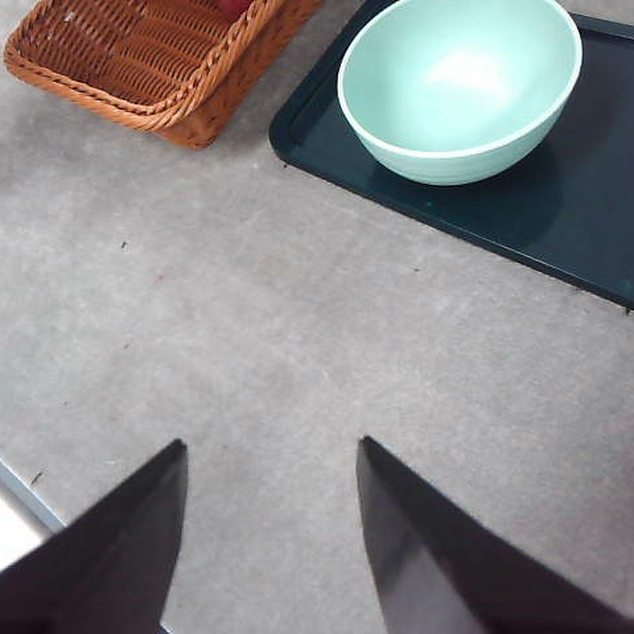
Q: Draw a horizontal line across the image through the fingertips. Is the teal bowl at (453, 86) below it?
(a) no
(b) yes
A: a
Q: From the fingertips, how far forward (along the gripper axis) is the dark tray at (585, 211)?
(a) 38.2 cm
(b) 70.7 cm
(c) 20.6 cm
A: c
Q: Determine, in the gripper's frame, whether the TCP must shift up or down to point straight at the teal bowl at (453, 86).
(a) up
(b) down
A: a
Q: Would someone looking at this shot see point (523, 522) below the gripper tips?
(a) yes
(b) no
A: a
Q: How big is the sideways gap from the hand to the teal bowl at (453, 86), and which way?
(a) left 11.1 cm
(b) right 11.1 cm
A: b
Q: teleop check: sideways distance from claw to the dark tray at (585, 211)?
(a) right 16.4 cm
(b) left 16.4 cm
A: a
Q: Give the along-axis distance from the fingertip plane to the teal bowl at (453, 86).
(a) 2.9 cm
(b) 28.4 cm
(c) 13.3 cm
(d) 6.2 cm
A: b
